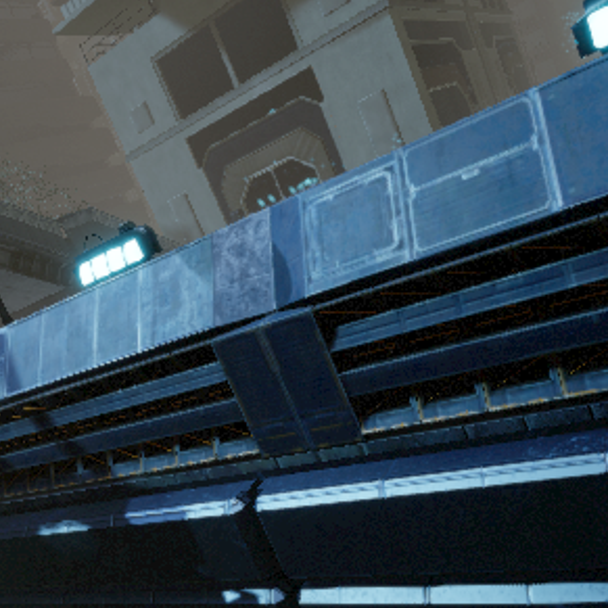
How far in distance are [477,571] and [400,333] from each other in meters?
1.79

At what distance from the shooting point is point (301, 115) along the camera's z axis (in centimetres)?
2505

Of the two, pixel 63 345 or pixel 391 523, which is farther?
pixel 63 345

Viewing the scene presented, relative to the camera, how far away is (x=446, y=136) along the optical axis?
16.6 feet

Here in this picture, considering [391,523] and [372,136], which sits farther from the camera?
[372,136]

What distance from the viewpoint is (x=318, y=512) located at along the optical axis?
526 cm

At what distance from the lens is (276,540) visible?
554 cm

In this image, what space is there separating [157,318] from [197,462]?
143 centimetres

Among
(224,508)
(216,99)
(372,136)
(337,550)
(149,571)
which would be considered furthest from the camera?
(216,99)

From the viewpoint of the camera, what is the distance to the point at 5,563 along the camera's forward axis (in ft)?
24.6

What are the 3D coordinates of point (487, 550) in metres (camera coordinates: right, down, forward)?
(1.26, 1.74, 4.76)

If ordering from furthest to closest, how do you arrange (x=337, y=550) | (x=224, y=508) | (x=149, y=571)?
(x=149, y=571) → (x=224, y=508) → (x=337, y=550)

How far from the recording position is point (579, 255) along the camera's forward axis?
445cm

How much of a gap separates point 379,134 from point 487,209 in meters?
20.1

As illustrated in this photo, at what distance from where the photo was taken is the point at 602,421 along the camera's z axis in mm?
4617

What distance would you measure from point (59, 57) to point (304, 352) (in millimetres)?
57862

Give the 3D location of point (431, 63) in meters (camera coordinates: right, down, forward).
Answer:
(4.34, -8.46, 25.73)

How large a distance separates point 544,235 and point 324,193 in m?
1.78

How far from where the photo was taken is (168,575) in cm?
628

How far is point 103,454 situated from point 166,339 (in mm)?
1948

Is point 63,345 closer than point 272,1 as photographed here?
Yes

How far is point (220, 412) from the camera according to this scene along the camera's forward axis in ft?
19.4

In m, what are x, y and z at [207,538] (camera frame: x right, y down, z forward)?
(-0.89, 2.15, 5.88)
